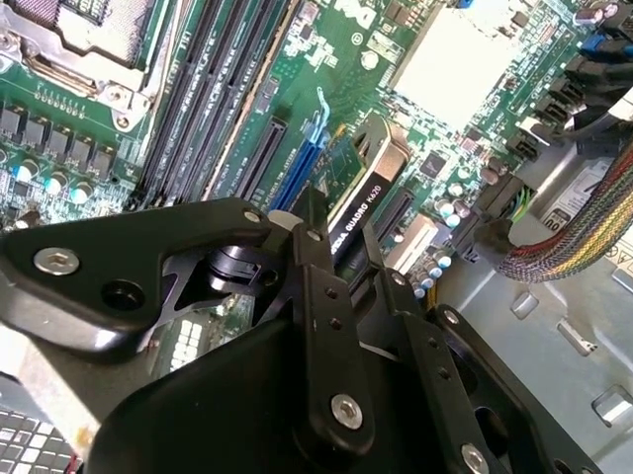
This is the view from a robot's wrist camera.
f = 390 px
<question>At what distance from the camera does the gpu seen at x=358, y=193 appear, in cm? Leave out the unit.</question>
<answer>13.6</answer>
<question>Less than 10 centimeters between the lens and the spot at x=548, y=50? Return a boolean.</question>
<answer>False</answer>
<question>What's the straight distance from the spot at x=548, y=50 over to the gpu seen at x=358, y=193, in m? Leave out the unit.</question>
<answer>0.141</answer>
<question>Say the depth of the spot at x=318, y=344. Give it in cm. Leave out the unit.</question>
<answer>7.4</answer>
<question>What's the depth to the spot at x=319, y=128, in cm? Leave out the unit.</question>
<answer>19.0</answer>
